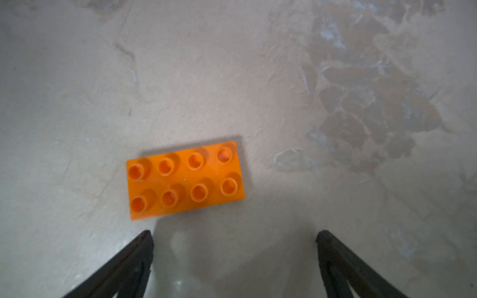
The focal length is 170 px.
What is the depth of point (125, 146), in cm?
10.8
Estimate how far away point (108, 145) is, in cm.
10.8
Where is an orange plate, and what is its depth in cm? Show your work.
Position in the image: (178, 181)
Opposite edges: (128, 190), (240, 170)
Size in the image = sqrt((240 - 128)^2 + (190 - 170)^2) = 114 px
Actual size ≈ 6.2 cm
Distance from the camera = focal length * actual size / size in the image = 170 * 6.2 / 114 = 9.2 cm
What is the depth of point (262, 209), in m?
0.104
